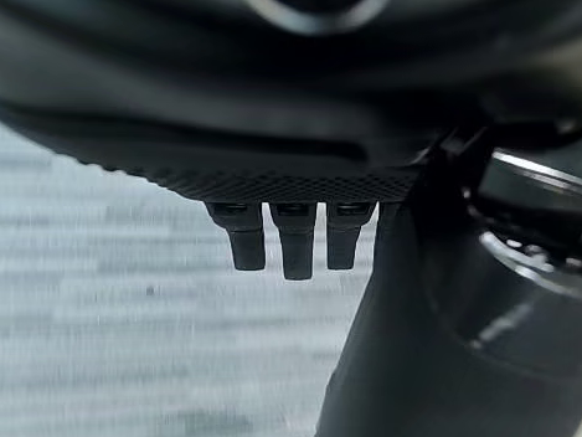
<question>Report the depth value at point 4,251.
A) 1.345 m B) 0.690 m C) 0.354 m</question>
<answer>B</answer>
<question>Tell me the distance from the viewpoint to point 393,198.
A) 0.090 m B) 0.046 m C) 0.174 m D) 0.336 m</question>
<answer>A</answer>
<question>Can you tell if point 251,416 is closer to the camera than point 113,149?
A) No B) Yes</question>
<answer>A</answer>
